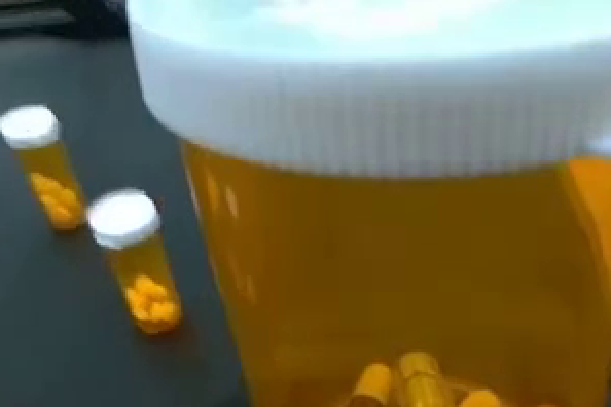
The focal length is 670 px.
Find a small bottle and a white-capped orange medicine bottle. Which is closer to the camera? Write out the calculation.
Small bottle: pixel (122, 214), depth ≈ 27.2 cm
White-capped orange medicine bottle: pixel (433, 72), depth ≈ 3.9 cm
Comparison: 3.9 < 27.2
Answer: white-capped orange medicine bottle
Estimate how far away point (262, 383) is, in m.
0.07
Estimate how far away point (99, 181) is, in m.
0.39
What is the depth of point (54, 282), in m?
0.33
